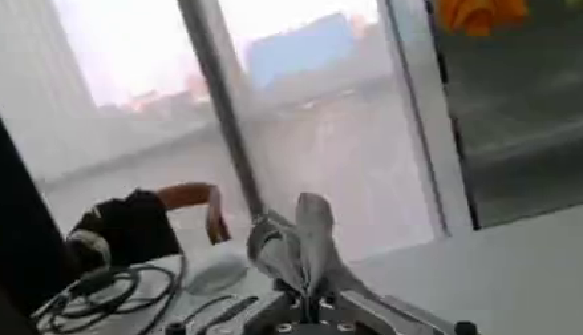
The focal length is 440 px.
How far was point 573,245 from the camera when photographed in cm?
50.6

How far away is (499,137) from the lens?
115.4 cm

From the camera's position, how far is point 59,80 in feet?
6.089

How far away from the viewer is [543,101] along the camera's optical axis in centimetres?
132.4

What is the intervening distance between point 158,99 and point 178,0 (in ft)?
1.314

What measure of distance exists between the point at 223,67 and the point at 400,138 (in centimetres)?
74.9

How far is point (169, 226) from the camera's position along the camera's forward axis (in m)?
1.723

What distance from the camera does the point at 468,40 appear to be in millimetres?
1401

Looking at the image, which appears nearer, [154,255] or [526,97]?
[526,97]

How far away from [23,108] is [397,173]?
1645mm

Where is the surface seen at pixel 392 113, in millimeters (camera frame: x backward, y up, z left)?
(-1681, 204, -382)

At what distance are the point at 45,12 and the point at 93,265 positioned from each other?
3.534ft

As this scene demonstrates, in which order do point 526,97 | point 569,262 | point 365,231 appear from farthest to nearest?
1. point 365,231
2. point 526,97
3. point 569,262

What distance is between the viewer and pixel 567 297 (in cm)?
42.8

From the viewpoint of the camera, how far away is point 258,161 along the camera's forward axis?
1828mm

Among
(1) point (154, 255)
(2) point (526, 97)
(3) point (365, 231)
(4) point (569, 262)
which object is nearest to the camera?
(4) point (569, 262)

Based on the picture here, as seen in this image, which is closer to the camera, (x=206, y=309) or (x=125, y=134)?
(x=206, y=309)

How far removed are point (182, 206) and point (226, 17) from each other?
29.84 inches

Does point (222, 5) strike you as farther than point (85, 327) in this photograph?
Yes

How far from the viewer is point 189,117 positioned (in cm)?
183.3

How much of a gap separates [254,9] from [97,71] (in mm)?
718

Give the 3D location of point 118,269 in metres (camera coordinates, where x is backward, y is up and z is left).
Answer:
(-0.837, -0.197, 0.336)

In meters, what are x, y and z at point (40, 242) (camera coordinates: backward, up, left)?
(-0.598, -0.105, 0.351)
